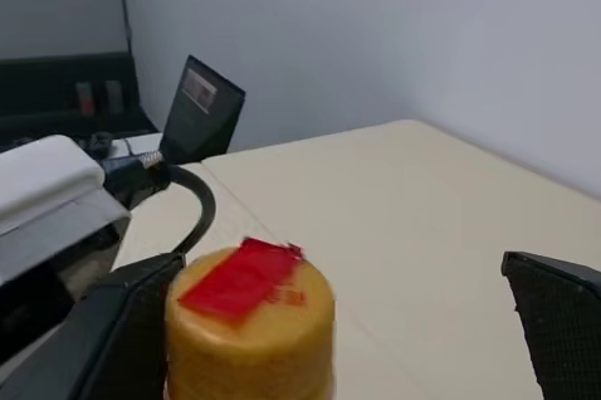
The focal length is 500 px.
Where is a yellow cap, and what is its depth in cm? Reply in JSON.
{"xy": [252, 380], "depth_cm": 7.6}
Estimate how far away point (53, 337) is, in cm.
6.6
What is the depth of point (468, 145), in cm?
76.3
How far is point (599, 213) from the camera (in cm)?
58.0
